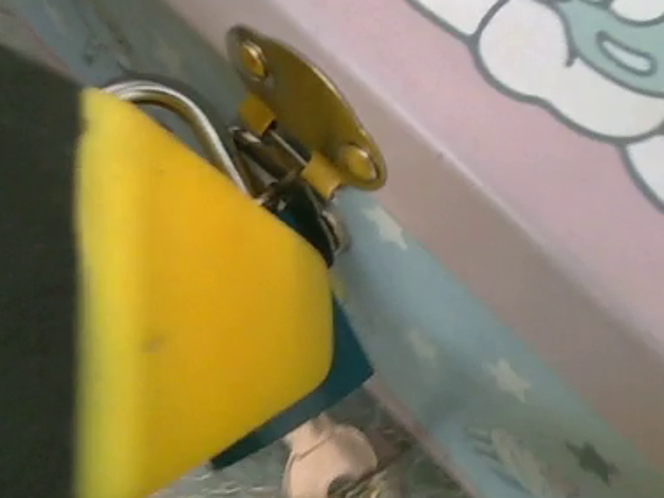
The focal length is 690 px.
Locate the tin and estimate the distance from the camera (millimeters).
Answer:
(622, 228), 63 millimeters

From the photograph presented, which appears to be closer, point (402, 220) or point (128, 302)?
point (128, 302)

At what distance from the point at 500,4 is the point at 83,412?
0.052 m

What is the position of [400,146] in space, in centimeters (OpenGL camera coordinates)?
(0.6, 1.0, -6.9)

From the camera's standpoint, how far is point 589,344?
66 mm

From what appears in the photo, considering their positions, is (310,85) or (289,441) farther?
(289,441)

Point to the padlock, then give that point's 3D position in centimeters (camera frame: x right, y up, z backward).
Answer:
(346, 360), at (0.2, -1.4, -8.6)

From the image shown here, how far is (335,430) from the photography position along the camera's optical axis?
0.159 m

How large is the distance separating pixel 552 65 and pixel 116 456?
2.03 inches

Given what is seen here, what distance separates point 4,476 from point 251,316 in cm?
2.8

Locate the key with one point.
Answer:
(328, 483)

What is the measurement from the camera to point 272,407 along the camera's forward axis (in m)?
0.071

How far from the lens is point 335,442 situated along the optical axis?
158 mm

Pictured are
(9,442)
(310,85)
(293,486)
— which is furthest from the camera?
(293,486)

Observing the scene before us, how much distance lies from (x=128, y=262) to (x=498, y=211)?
0.111 feet

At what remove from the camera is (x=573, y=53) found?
6.6cm

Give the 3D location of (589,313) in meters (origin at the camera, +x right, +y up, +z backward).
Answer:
(0.023, -0.006, -0.064)

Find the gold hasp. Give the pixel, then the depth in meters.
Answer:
[307,123], 0.078 meters

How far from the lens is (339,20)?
0.068 metres

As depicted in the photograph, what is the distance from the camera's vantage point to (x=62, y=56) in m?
0.169

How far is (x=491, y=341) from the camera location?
0.271 feet
